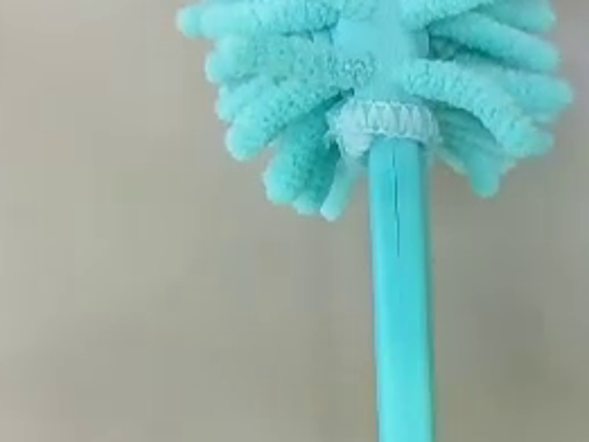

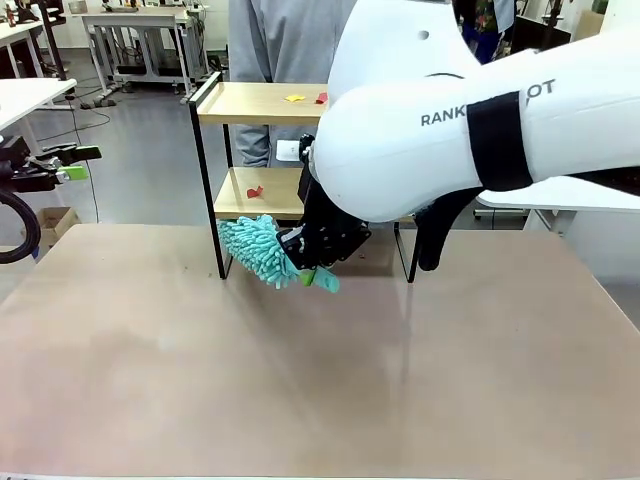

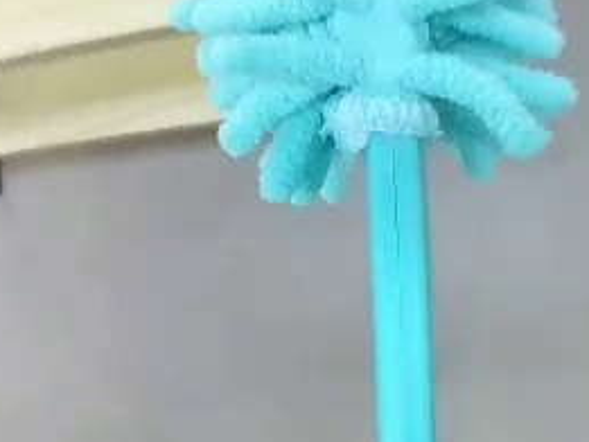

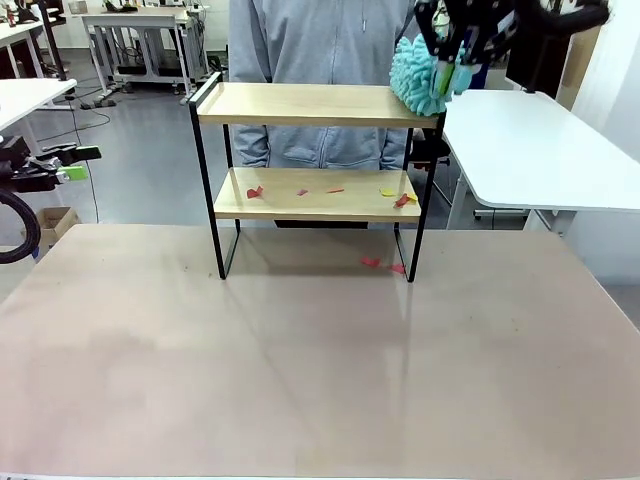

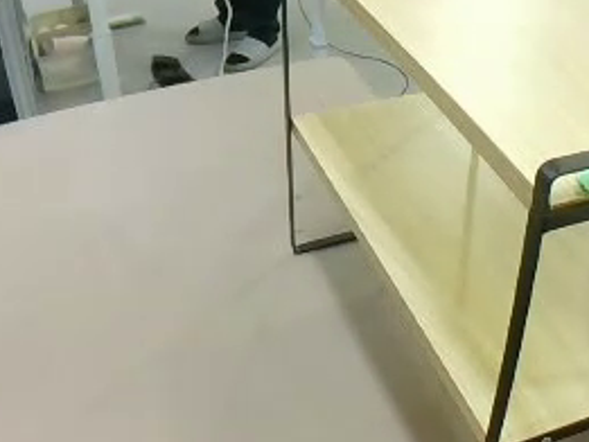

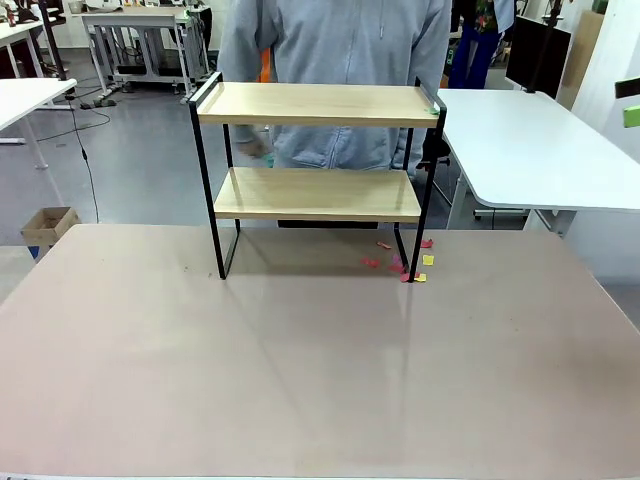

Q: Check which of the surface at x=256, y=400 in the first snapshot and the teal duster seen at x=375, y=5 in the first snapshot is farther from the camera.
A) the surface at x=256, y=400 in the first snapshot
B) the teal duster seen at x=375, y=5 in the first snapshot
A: A
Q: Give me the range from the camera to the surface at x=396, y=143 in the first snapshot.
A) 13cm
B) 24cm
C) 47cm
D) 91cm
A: A
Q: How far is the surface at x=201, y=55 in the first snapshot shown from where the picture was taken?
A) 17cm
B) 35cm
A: B
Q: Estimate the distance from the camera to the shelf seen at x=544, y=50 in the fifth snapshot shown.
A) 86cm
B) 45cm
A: B
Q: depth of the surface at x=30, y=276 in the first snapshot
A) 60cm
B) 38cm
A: B
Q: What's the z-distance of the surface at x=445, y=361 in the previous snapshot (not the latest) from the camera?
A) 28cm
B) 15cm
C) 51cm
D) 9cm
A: C
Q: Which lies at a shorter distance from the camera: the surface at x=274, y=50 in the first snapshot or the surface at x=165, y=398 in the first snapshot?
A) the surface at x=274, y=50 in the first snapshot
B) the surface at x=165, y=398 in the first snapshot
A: A
